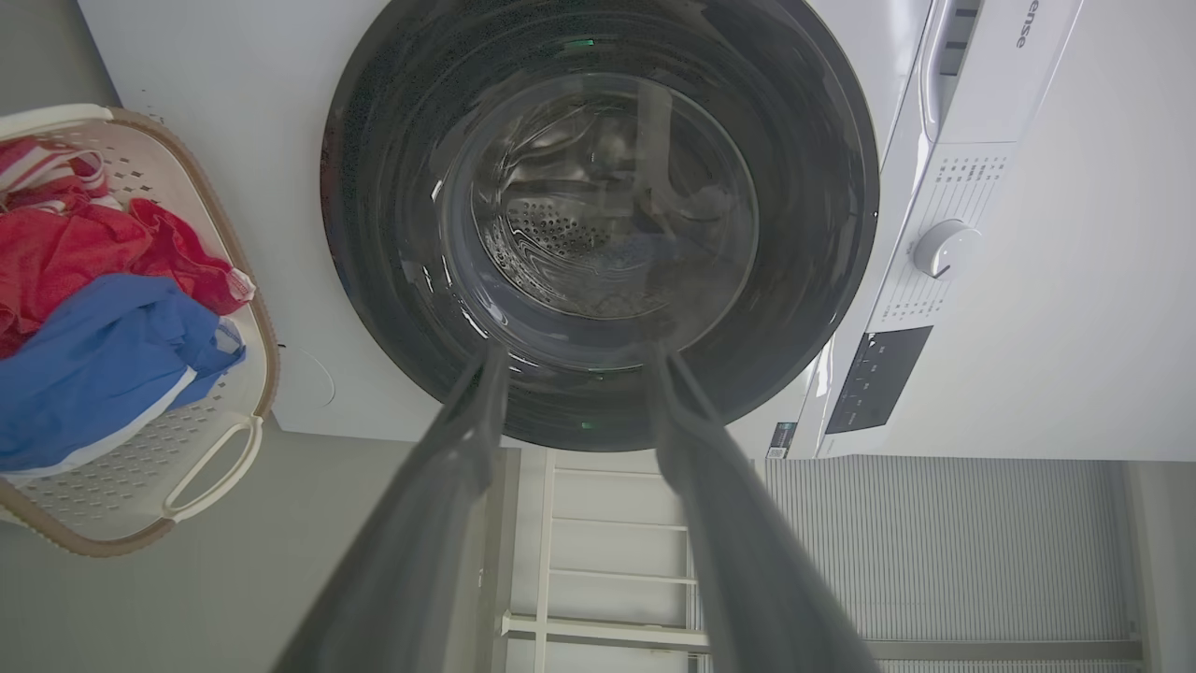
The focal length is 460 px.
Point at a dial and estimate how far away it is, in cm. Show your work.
Position in the image: (945, 250)
Opposite edges: (929, 275), (962, 222)
Span in pixels = sqrt((962 - 929)^2 + (275 - 222)^2) = 62 px
Physical span: about 5.7 cm
Distance from the camera = focal length * physical span / span in pixels = 460 * 5.7 / 62 = 42.3 cm
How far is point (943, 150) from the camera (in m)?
0.40
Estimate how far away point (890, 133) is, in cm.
39.0
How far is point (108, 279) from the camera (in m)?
0.33
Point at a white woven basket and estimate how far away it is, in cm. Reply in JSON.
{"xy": [101, 508], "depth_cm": 34.1}
